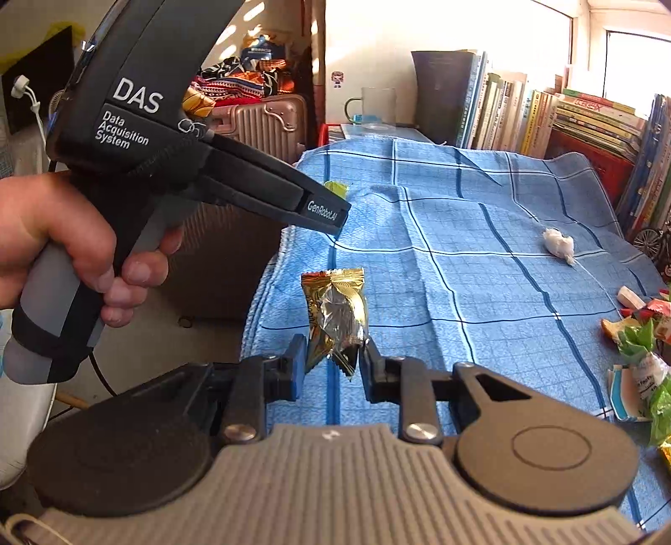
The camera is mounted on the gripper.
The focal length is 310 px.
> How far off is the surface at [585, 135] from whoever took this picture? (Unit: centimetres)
about 43.3 centimetres
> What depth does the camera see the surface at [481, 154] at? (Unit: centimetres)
about 44.8 centimetres
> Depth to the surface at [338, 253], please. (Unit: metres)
about 0.318 metres
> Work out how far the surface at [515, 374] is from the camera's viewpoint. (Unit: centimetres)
about 19.5 centimetres
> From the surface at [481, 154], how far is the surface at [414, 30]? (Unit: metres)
about 0.383 metres
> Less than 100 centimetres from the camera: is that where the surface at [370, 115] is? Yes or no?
yes
